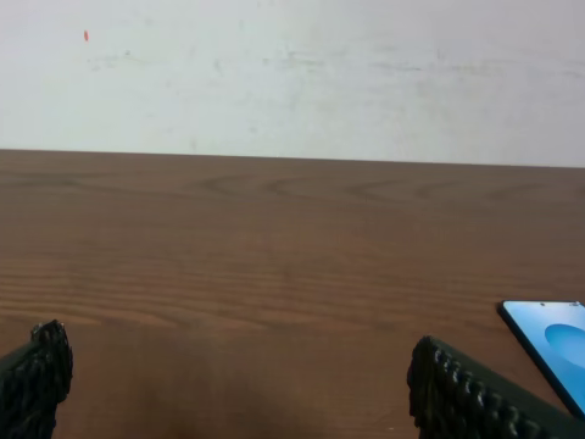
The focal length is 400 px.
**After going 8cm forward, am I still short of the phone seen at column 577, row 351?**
yes

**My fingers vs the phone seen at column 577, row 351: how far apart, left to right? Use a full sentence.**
To line the gripper up with the phone seen at column 577, row 351, it needs to move 25.5cm right.

